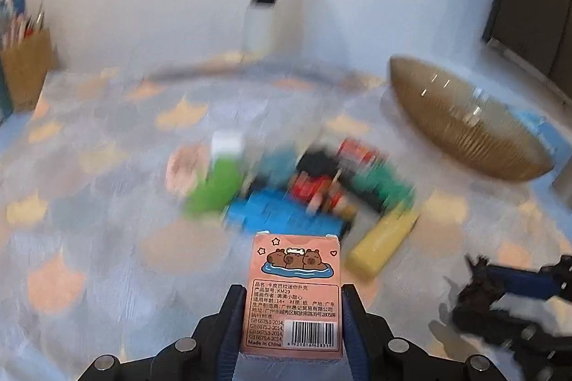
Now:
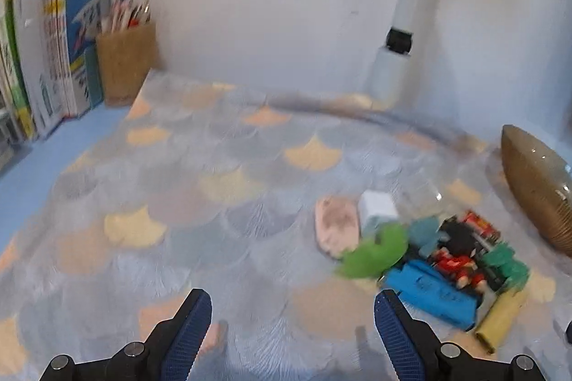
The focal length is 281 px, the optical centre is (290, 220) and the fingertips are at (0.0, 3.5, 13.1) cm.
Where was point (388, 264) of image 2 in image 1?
[227, 196]
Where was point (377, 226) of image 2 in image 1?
[215, 162]
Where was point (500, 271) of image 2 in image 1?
[377, 194]
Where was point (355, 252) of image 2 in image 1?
[197, 190]
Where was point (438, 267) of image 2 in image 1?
[291, 194]
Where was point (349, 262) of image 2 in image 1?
[192, 200]
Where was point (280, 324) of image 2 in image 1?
[129, 266]
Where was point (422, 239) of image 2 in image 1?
[273, 169]
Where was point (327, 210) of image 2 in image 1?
[179, 157]
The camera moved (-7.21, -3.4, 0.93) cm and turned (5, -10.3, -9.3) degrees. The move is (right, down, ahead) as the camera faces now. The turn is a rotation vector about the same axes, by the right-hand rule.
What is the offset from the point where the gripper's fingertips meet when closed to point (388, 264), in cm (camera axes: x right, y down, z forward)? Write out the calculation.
Same point in image 1: (227, 196)
Lens distortion: small
With the camera's turn undone = (227, 196) rotated by (-5, 10.3, 9.3) degrees = (281, 215)
Parallax in x = 281 − 388 = -107 px
Pixels from centre = 281 − 290 = -9 px
Depth = (focal length × move right − pixels from centre × move ahead) ÷ parallax = (281 × (-7.21) − (-9) × 0.93) ÷ (-107) = (-2026.01 − (-8.37)) ÷ (-107) = -2017.64 ÷ (-107) = 18.9 cm
Right of the camera ≈ 6.9 cm
Down from the camera ≈ 3.1 cm
Offset = (right, down, depth) − fingertips = (6.9, 3.1, 18.9) − (0.0, 3.5, 13.1) = (6.9, -0.4, 5.8) cm
Between the fingers? no
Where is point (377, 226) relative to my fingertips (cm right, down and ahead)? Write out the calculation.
Same point in image 1: (215, 162)
Lens distortion: small
With the camera's turn undone = (215, 162) rotated by (-5, 10.3, 9.3) degrees = (276, 182)
Parallax in x = 276 − 377 = -101 px
Pixels from centre = 276 − 290 = -14 px
Depth = (focal length × move right − pixels from centre × move ahead) ÷ parallax = (281 × (-7.21) − (-14) × 0.93) ÷ (-101) = (-2026.01 − (-13.02)) ÷ (-101) = -2012.99 ÷ (-101) = 19.9 cm
Right of the camera ≈ 6.4 cm
Down from the camera ≈ 0.4 cm
Offset = (right, down, depth) − fingertips = (6.4, 0.4, 19.9) − (0.0, 3.5, 13.1) = (6.4, -3.1, 6.8) cm
Between the fingers? no
